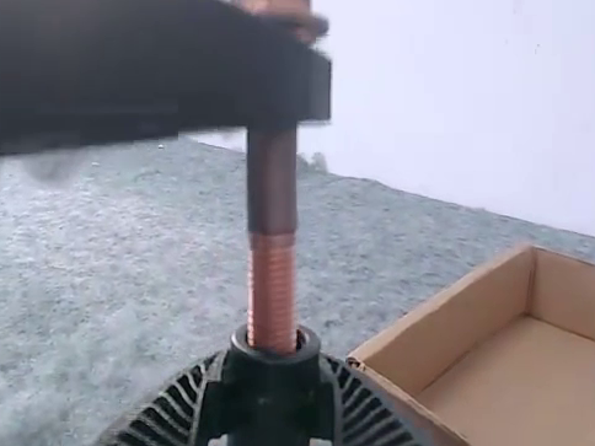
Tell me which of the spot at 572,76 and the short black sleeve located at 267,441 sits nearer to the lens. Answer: The short black sleeve located at 267,441
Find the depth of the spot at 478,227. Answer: 409 mm
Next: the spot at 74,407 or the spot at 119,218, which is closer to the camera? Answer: The spot at 74,407
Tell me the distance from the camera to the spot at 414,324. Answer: 215 mm
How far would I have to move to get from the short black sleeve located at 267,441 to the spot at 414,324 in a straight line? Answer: 114 mm
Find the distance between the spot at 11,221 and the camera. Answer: 399 mm
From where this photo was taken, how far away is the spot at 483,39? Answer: 413 mm
